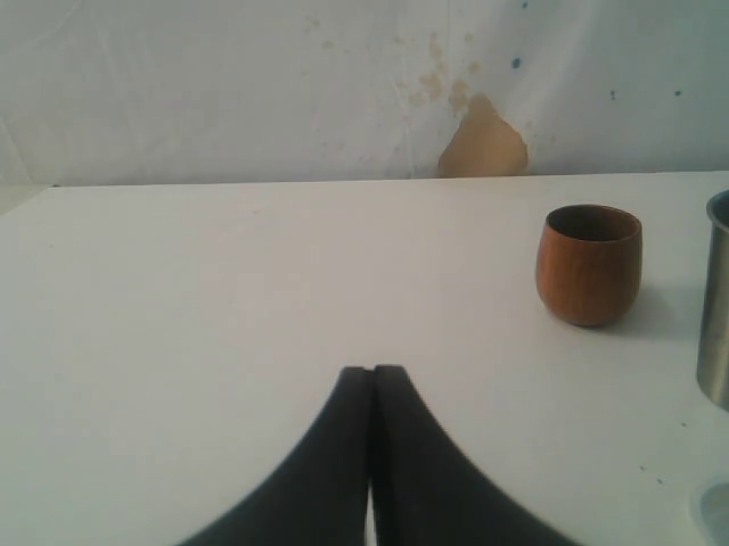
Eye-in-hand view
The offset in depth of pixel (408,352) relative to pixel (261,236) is -197 mm.
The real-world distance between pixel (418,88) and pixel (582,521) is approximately 513 mm.
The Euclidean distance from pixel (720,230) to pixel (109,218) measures 630 mm.
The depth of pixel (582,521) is 286 mm.
